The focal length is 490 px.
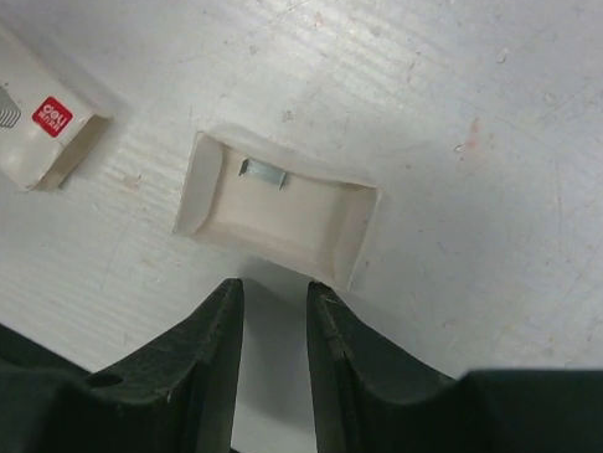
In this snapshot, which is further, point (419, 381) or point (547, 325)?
point (547, 325)

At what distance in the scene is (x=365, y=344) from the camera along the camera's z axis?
9.3 cm

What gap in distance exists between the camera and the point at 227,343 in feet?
0.342

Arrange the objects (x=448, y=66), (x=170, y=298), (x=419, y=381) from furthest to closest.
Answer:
1. (x=170, y=298)
2. (x=448, y=66)
3. (x=419, y=381)

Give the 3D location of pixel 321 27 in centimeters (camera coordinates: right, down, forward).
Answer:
(0.6, -5.4, 13.4)

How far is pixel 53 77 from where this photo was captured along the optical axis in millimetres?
129

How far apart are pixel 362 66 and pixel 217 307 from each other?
7.6 centimetres

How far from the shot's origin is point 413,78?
0.444 ft

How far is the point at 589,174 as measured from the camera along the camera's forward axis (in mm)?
137

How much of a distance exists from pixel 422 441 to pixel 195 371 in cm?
4.4

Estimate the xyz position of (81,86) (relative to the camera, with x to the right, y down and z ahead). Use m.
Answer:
(-0.066, -0.042, 0.142)

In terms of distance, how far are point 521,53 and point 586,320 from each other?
7.9 centimetres

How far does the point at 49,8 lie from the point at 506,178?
0.140 metres

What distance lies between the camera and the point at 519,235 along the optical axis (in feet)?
0.467

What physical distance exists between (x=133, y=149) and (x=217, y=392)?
86 mm

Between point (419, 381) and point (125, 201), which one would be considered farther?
point (125, 201)

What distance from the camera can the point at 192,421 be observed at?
0.216ft

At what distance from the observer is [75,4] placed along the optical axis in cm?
13.8

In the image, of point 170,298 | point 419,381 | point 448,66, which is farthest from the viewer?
point 170,298

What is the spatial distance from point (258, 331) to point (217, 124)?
0.214ft

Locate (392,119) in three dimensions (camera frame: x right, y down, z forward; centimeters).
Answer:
(2.5, -3.0, 13.8)

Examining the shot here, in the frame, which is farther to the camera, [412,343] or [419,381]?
[412,343]

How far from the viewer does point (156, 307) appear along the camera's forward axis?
15.6cm
